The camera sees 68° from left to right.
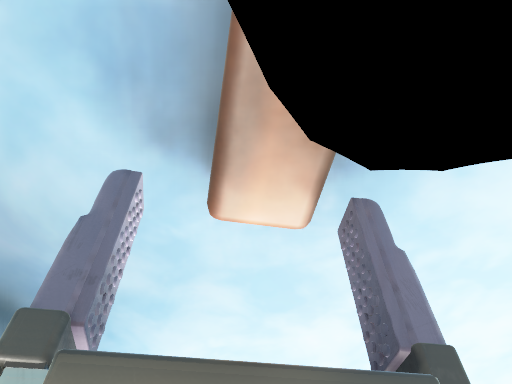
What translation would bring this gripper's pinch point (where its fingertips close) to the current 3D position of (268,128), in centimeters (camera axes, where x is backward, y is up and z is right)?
(1.7, 2.3, 0.7)

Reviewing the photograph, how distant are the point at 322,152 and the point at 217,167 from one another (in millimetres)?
34

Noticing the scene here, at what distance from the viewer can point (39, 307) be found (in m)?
0.079

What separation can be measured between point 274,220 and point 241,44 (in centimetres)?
6.3

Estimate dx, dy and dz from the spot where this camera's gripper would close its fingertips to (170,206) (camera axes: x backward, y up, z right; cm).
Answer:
(-3.5, -0.3, -3.4)

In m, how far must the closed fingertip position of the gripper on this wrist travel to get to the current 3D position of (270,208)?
0.009

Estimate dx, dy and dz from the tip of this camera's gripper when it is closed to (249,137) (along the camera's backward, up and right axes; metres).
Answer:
(0.015, 0.020, 0.001)

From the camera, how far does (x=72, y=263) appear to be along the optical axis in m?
0.089

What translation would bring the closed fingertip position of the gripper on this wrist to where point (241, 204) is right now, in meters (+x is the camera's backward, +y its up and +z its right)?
(-0.002, -0.001, -0.002)

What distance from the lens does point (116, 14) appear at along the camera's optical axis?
0.116 m

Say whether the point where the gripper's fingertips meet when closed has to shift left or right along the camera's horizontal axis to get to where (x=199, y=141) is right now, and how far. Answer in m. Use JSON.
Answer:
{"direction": "left", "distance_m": 0.018}

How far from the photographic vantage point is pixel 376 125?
0.022 metres

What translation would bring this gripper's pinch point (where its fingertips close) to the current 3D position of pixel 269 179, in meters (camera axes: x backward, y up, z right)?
(0.005, 0.008, 0.008)

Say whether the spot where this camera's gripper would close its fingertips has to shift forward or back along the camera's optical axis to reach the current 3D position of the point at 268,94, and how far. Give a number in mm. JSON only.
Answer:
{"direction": "back", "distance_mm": 24}

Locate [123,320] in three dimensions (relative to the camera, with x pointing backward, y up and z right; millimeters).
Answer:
(-221, -75, -77)

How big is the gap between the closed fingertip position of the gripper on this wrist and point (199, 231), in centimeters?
5.3

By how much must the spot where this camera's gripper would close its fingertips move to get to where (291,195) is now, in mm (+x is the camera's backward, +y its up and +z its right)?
(0, 3, 15)

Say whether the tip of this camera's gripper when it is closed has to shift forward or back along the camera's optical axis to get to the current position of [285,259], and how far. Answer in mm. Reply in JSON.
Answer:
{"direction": "forward", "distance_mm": 58}

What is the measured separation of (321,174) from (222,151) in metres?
0.033

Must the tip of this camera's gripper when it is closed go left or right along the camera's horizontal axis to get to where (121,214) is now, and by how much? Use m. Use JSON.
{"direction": "left", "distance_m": 0.034}
